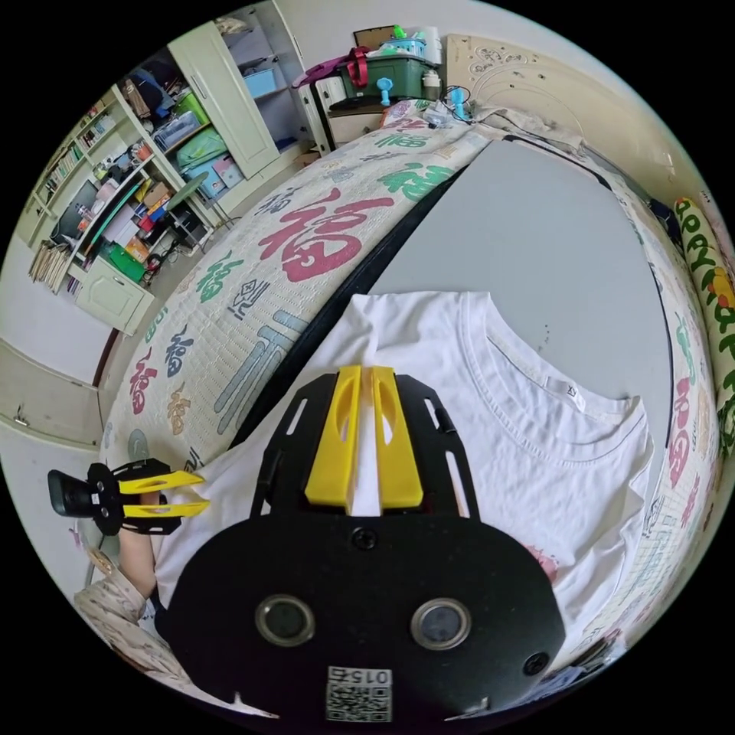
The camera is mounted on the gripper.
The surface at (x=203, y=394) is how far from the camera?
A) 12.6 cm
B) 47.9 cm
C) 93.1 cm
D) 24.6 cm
D
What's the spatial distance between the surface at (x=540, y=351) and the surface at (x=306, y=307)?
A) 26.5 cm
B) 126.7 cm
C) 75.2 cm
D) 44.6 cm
A
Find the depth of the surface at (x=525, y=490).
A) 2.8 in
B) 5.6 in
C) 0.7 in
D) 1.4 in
B
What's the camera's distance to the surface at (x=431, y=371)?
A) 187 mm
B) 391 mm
A
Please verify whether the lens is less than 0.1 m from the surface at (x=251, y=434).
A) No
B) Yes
A
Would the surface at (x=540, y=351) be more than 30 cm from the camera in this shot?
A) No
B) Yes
A
